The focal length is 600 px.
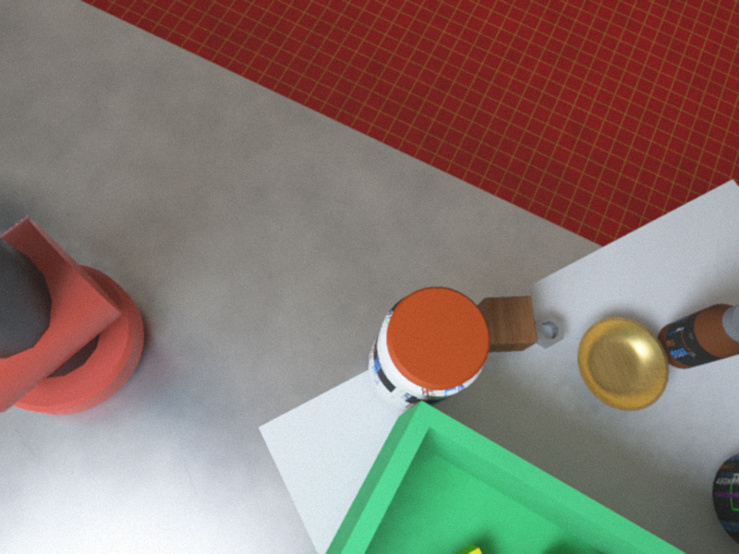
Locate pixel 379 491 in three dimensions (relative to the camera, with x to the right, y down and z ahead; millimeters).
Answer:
(6, 137, 382)

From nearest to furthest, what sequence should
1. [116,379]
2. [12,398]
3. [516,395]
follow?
[12,398] → [116,379] → [516,395]

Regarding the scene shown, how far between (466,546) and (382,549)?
2.68 inches

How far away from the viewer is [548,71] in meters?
1.436

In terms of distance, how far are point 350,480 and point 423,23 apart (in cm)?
124.3

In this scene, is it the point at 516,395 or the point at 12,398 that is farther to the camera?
the point at 516,395

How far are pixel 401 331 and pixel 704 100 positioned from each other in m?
1.389

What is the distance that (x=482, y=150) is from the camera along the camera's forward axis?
4.437 ft

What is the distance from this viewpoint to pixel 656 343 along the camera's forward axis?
53.5 centimetres

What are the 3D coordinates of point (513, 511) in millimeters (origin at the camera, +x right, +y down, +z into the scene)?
(119, 195, 497)

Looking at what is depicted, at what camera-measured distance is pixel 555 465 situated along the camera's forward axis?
0.514 m

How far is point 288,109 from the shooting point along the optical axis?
1.977 ft

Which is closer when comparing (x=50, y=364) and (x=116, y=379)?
(x=50, y=364)

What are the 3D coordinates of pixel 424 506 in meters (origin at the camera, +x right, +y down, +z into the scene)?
(0.045, 0.189, 0.492)

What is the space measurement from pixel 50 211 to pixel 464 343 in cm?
39.9

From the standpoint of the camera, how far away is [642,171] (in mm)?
1371

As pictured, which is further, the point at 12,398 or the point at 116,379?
the point at 116,379

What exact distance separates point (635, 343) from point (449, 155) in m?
0.865

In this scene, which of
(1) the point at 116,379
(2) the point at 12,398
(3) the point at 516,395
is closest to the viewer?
(2) the point at 12,398

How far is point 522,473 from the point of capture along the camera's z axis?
393 mm

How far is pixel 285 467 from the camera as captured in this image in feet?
1.625

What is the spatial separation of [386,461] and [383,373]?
0.065 metres

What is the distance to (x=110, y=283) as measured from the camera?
49.7 centimetres
